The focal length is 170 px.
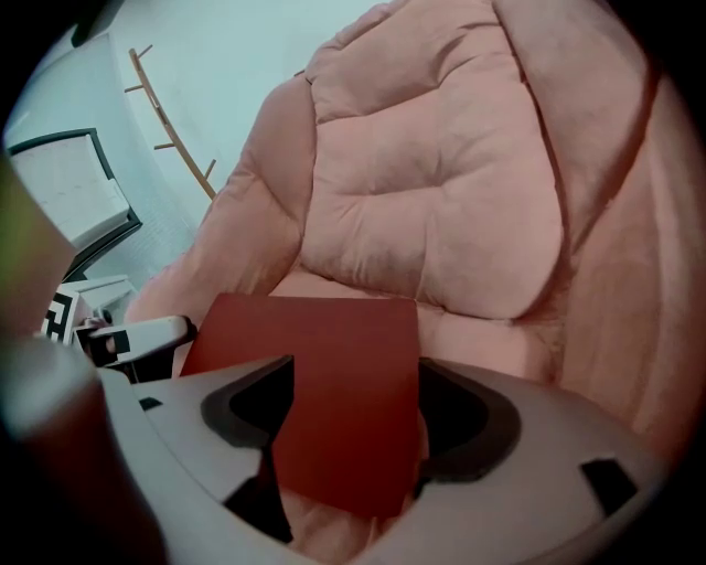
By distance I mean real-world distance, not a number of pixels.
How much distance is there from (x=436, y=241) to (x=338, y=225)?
14.6 cm

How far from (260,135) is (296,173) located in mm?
123

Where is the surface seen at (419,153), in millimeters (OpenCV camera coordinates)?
(75, -144, 158)

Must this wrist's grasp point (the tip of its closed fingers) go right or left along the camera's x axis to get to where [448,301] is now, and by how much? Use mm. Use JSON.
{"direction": "right", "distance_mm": 101}

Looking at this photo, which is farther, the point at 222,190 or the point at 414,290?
the point at 222,190

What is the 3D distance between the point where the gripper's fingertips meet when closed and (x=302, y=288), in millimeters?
177

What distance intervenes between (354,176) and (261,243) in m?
0.185

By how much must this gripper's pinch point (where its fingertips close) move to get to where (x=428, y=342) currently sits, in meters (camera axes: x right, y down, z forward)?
(0.079, 0.009, 0.040)

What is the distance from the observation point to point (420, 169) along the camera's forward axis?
0.167m

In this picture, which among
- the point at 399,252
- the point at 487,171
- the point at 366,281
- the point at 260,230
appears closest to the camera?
the point at 487,171

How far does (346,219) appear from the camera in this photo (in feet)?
0.778

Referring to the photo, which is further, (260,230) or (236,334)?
(260,230)

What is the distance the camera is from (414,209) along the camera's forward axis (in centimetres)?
17.8

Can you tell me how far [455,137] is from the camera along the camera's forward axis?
4.64 inches

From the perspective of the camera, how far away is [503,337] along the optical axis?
106 millimetres

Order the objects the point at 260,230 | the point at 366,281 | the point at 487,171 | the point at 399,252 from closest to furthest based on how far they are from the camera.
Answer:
the point at 487,171 < the point at 399,252 < the point at 366,281 < the point at 260,230

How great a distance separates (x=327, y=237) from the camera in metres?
0.253

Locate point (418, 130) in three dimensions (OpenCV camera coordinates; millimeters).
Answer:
(75, -172, 148)

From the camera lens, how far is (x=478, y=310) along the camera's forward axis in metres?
0.128

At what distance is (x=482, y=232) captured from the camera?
0.111 metres

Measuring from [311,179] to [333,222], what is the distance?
0.374 feet

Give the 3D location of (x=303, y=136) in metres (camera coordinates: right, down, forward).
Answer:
(-0.097, -0.272, 0.254)

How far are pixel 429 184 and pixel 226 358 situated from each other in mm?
276

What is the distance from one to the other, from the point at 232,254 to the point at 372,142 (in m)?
0.268

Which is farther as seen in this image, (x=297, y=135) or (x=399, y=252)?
(x=297, y=135)

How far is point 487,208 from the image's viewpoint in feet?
0.351
